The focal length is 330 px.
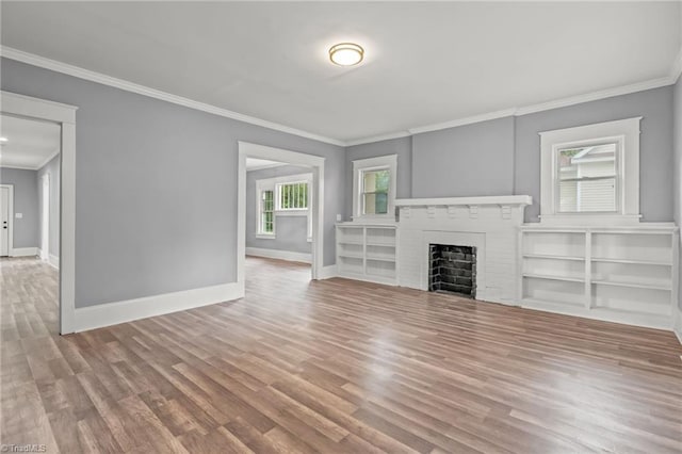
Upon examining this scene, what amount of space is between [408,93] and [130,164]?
3.44 meters

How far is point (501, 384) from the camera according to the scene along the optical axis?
2367 millimetres

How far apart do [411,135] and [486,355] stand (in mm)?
4173

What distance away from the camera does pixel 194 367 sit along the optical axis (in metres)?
2.63

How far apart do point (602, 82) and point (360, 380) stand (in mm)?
4229

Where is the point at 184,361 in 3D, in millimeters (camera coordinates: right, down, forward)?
(-1285, 1110, 2725)

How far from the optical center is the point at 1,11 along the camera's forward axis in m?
2.50

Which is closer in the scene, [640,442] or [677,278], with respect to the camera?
[640,442]

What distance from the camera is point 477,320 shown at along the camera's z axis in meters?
3.93

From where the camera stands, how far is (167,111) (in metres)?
4.18

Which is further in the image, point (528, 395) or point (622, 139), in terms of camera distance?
point (622, 139)

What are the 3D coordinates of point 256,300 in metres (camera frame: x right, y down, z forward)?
(-1.23, 1.06, 4.81)

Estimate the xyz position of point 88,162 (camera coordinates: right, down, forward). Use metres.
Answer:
(-2.69, -0.69, 3.53)

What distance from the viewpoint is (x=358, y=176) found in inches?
269

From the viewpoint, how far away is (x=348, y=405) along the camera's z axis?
2.09 metres

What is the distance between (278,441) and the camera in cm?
174

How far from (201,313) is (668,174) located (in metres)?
5.70

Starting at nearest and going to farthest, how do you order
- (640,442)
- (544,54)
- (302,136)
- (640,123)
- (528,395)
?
(640,442) < (528,395) < (544,54) < (640,123) < (302,136)

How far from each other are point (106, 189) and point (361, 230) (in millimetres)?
4268

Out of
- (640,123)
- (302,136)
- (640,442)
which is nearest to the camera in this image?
(640,442)

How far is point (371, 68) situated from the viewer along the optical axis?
3447 millimetres

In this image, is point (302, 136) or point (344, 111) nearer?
point (344, 111)

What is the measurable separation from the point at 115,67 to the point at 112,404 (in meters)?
3.19
